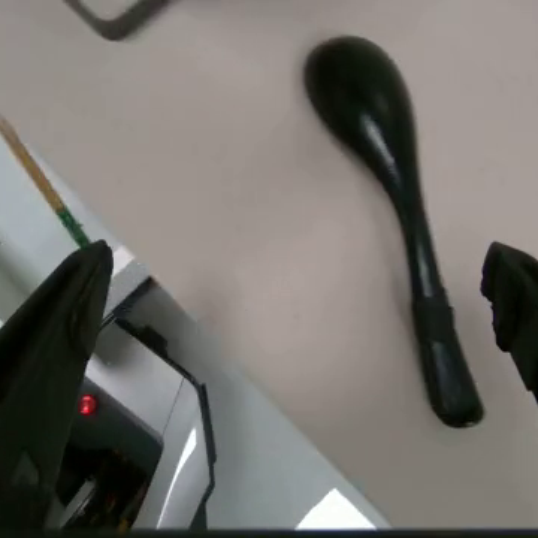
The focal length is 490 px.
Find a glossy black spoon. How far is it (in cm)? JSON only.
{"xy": [404, 224], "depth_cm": 18.8}
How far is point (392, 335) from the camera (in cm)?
20.2
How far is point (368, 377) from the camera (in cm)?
20.0
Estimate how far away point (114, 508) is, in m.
0.794
